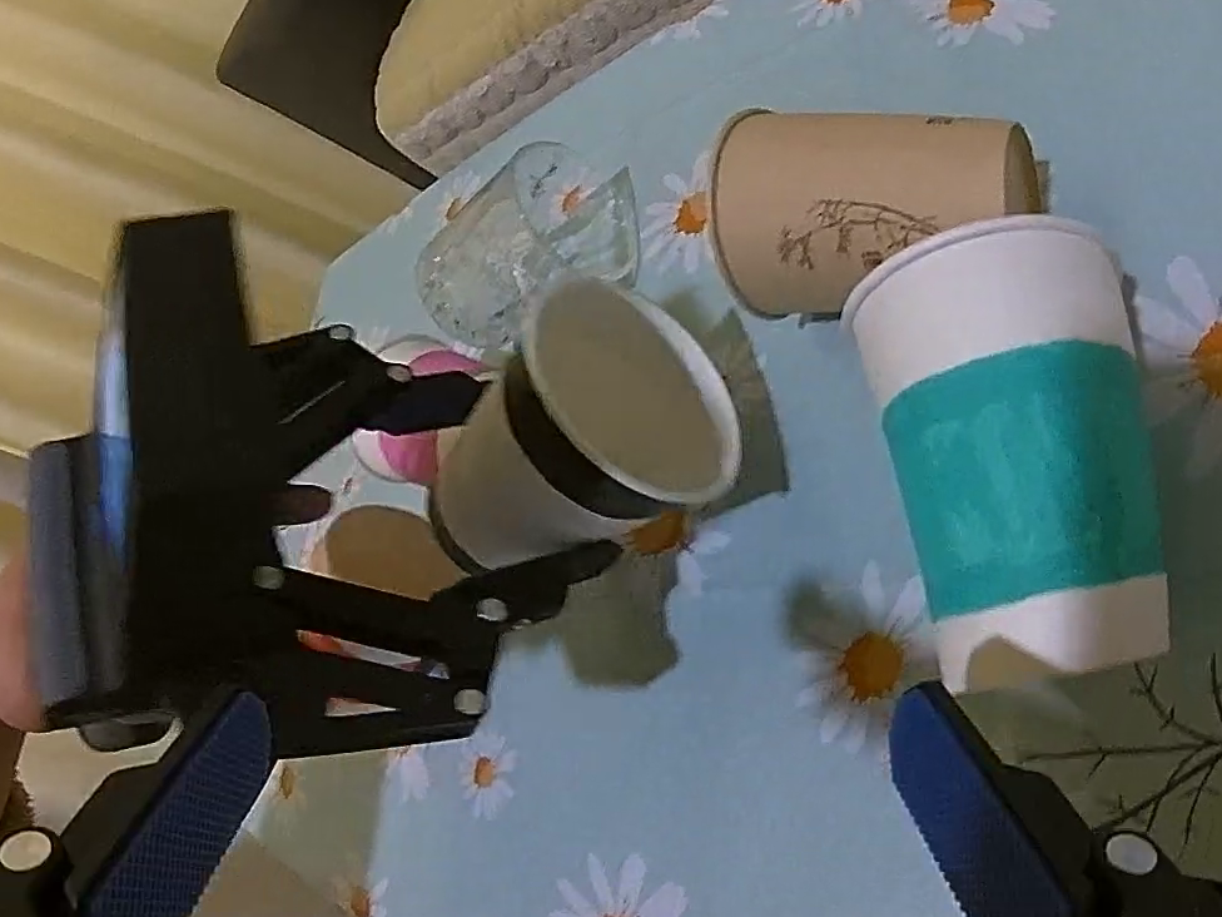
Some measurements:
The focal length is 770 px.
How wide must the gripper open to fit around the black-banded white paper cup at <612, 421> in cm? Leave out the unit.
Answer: 9.5
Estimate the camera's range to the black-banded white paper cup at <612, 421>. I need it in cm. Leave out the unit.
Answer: 21.1
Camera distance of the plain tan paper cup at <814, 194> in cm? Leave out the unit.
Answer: 19.5
